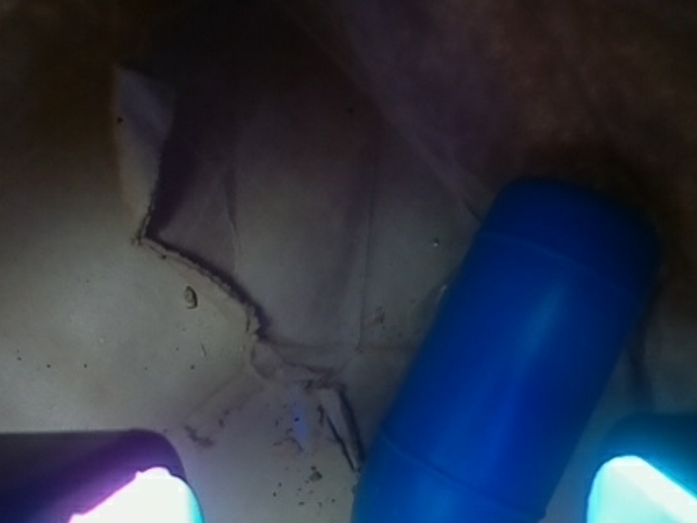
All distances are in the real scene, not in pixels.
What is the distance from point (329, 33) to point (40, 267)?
0.073m

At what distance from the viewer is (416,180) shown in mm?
108

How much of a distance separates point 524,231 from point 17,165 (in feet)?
0.313

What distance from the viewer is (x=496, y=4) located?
0.334ft

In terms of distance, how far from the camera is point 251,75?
103mm

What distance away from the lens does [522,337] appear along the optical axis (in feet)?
0.291

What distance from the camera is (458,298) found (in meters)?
0.098

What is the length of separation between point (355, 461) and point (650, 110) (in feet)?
0.305

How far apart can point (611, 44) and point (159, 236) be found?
3.72 inches

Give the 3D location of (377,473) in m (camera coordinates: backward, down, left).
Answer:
(-0.096, 0.038, -0.005)

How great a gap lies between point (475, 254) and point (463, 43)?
4.1 cm

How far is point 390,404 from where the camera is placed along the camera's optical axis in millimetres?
112

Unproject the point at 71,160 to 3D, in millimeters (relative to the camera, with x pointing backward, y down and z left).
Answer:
(-104, -19, 53)

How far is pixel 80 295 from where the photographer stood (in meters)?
0.107

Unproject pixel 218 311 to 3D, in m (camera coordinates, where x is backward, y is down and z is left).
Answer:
(-0.108, 0.010, 0.026)

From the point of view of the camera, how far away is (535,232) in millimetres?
91

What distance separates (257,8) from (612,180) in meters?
0.077

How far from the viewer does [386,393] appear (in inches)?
4.40
